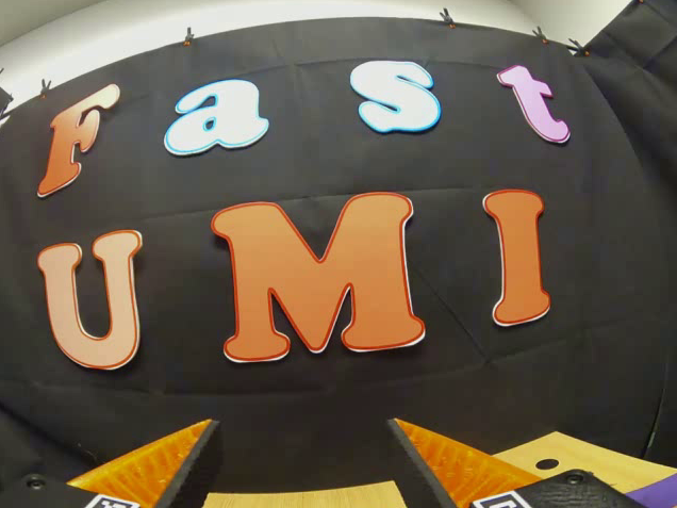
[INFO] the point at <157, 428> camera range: 56 cm
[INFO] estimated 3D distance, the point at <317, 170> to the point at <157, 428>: 70 cm
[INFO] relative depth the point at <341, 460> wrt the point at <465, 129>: -9 cm
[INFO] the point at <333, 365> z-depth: 60 cm
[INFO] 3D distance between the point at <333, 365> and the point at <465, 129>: 64 cm
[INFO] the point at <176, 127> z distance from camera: 69 cm
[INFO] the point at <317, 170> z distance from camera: 65 cm
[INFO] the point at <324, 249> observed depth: 61 cm
